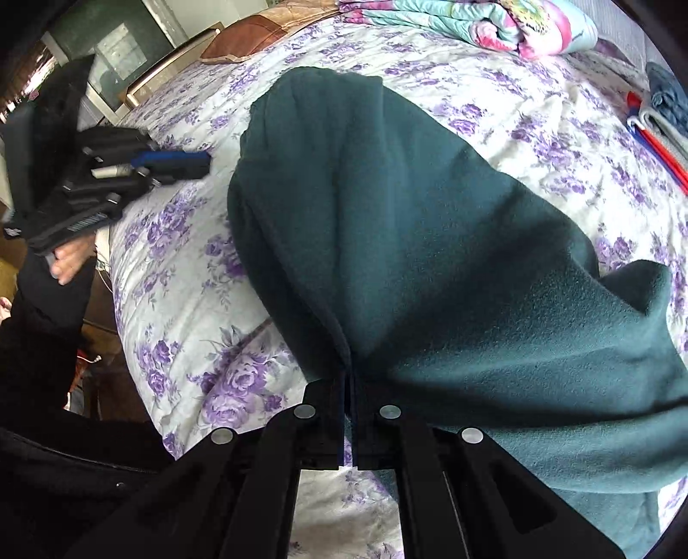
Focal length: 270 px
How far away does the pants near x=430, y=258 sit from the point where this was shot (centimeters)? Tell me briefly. Roughly 12.6 cm.
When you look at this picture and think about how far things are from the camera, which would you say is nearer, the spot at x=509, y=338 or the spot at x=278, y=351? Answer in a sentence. The closer one is the spot at x=509, y=338.
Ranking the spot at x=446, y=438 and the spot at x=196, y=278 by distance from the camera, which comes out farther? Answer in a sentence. I'd go with the spot at x=196, y=278.
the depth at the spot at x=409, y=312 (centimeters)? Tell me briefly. Around 12.0 cm.
